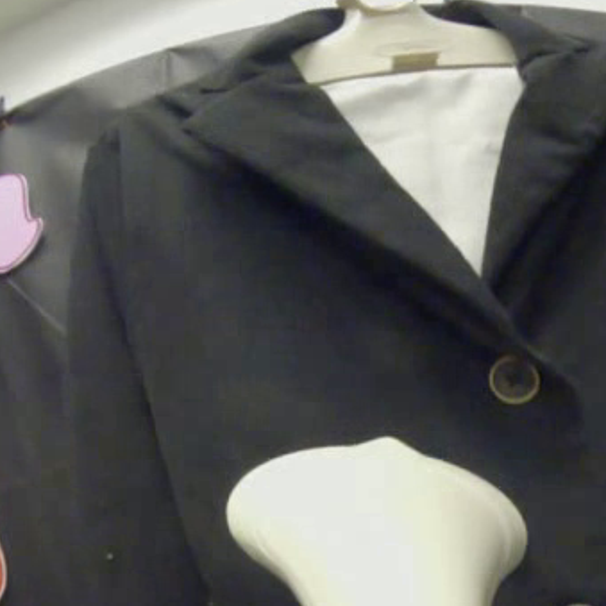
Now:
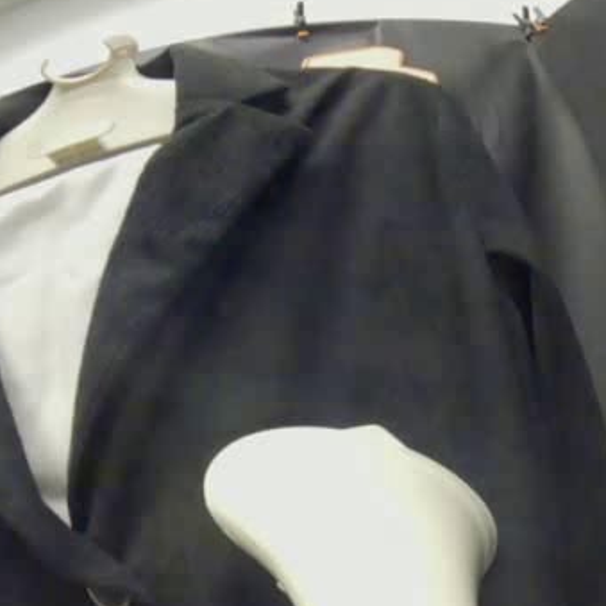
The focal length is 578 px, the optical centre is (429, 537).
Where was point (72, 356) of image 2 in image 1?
[478, 205]
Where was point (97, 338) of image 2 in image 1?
[502, 198]
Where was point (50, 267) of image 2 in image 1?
[431, 135]
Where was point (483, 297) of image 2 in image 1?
out of view
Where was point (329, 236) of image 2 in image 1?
out of view
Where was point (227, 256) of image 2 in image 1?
[601, 157]
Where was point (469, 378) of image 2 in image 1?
out of view
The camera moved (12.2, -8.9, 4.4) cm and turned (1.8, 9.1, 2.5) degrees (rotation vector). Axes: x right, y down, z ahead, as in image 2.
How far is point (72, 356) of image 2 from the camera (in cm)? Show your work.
Same point in image 1: (478, 205)
Lens distortion: too large to triangulate
Depth by eye ~ 19.1 cm
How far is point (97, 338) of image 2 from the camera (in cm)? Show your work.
Same point in image 1: (502, 198)
Lens distortion: too large to triangulate
Depth by eye ~ 18.2 cm
